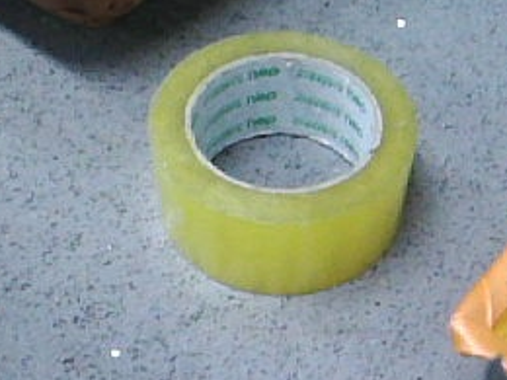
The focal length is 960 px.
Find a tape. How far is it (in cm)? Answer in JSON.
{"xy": [262, 240], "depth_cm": 37.0}
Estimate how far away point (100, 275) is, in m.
0.401
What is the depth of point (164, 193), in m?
0.391
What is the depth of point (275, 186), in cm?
43.8
